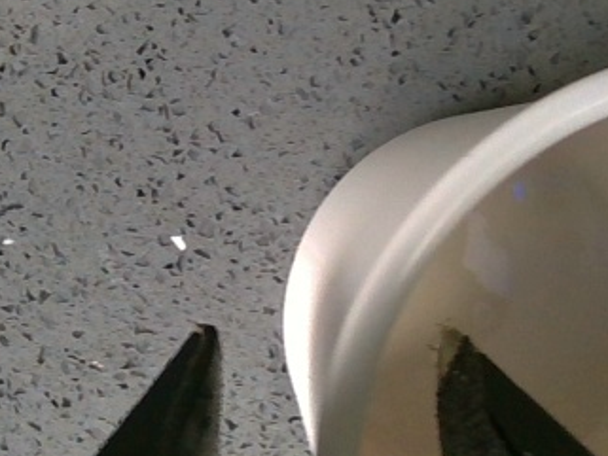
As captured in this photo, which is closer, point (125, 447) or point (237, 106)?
point (125, 447)

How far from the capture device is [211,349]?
0.307 ft

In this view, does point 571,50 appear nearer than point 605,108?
No

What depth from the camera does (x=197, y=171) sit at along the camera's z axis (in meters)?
0.16

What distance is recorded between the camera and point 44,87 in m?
0.15

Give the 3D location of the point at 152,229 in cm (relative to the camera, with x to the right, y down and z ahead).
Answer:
(-3.2, 0.0, 16.0)

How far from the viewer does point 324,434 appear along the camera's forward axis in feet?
0.26

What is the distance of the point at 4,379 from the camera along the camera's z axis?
159 mm

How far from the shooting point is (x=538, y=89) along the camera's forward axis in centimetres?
16.8

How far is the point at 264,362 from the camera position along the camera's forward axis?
0.17 m

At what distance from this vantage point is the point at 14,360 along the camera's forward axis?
0.16 meters

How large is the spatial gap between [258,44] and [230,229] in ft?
0.13

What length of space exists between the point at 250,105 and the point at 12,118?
5.0 centimetres

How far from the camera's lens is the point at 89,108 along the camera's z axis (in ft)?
0.51

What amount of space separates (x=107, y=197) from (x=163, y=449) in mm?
92

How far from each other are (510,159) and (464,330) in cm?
9.6

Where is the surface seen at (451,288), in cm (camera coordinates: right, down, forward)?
(3.2, 1.3, 16.6)

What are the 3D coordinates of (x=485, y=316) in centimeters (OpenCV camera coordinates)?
(3.9, 1.9, 16.7)

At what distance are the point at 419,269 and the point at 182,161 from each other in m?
0.09

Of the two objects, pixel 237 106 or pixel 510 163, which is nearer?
pixel 510 163

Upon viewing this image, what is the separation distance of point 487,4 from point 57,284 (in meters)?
0.11
